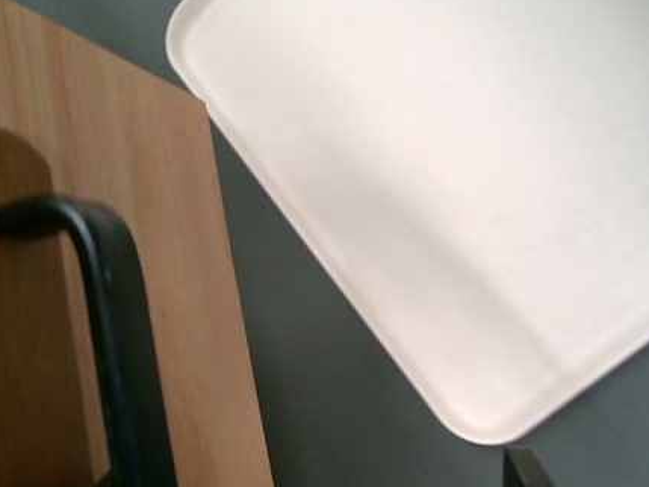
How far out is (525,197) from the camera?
344 mm

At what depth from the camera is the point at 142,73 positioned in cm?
24.1

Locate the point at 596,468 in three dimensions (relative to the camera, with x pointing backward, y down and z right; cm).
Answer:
(-32.0, 12.9, 15.6)

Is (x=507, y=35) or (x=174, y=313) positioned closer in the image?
(x=174, y=313)

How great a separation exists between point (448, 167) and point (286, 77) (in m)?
0.134

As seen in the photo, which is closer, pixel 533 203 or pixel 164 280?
pixel 164 280

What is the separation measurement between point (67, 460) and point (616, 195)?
0.301 metres

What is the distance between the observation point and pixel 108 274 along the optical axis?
12.5cm

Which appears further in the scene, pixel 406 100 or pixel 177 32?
pixel 177 32

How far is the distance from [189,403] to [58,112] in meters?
0.106

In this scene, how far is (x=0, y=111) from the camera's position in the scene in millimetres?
173

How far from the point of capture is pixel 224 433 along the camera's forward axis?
21.8cm

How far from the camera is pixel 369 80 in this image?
389mm

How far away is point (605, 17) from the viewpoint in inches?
13.00

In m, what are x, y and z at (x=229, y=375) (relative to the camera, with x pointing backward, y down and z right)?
(-0.233, 0.053, -0.038)

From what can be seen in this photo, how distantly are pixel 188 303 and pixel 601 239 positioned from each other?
0.235 meters

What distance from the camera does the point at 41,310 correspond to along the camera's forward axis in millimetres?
159

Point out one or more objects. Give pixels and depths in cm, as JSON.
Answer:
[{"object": "handle", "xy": [121, 348], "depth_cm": 12.2}]
